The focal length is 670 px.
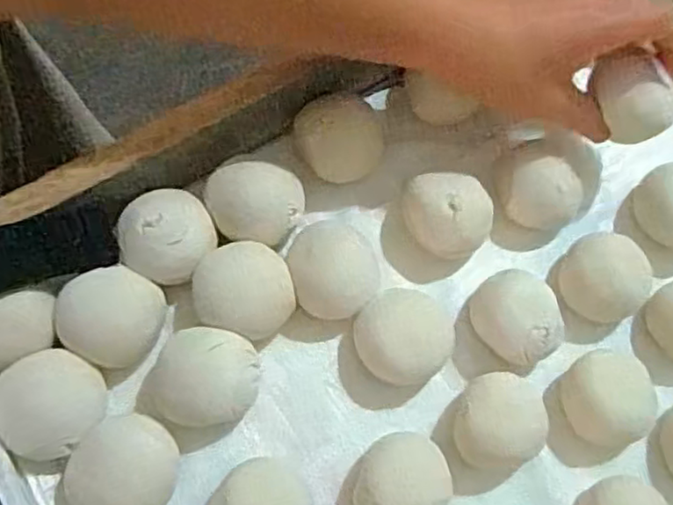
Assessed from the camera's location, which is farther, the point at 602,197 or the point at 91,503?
the point at 602,197

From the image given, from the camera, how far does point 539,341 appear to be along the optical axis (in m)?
0.37

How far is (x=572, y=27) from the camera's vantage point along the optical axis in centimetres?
34.2

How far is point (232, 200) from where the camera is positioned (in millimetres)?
387

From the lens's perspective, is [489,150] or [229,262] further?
[489,150]

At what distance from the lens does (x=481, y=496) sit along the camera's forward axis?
0.38 m

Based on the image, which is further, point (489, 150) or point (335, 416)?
point (489, 150)

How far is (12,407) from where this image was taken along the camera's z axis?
35.2cm

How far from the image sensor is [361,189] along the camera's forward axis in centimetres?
42.5

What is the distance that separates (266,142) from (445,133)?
118mm

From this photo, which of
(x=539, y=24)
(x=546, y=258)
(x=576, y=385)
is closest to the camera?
(x=539, y=24)

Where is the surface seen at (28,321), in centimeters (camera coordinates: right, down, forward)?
(-16.2, 3.7, 36.6)

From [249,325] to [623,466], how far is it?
0.773ft

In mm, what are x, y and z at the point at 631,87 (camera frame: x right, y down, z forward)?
(169, -94, 371)

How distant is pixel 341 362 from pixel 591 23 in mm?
235

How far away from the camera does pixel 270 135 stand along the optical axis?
0.43 m

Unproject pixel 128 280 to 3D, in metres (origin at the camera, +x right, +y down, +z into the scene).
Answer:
(-0.114, 0.016, 0.377)

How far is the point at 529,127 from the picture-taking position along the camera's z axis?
43.6 cm

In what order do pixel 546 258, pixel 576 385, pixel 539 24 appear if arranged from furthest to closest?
pixel 546 258 > pixel 576 385 > pixel 539 24

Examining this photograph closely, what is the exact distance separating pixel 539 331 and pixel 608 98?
0.14 m

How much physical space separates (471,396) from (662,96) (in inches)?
7.96

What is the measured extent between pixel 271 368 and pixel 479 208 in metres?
0.15

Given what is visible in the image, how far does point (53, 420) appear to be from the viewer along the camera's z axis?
352 mm
